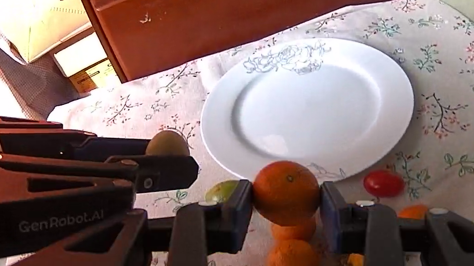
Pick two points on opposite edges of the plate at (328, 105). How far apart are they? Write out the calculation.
Real span ≈ 20.4 cm
Opposite edges: (203, 106), (413, 112)
Apparent span = √((413 − 203)² + (112 − 106)²) = 210 px
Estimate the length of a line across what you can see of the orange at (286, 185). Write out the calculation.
Real span ≈ 2.8 cm
Opposite edges: (286, 161), (286, 226)
Apparent span = 226 − 161 = 65 px
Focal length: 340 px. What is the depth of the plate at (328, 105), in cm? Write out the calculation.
Depth = focal length × real span / apparent span = 340 × 20.4 / 210 = 33.0 cm
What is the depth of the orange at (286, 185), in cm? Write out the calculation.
Depth = focal length × real span / apparent span = 340 × 2.8 / 65 = 14.6 cm
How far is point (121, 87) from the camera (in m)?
0.423
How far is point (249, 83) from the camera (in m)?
0.367
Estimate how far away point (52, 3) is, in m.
0.396
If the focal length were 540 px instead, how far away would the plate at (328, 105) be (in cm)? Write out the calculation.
Depth = focal length × real span / apparent span = 540 × 20.4 / 210 = 52.5 cm
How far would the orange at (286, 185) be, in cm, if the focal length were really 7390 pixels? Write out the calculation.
Depth = focal length × real span / apparent span = 7390 × 2.8 / 65 = 318.3 cm
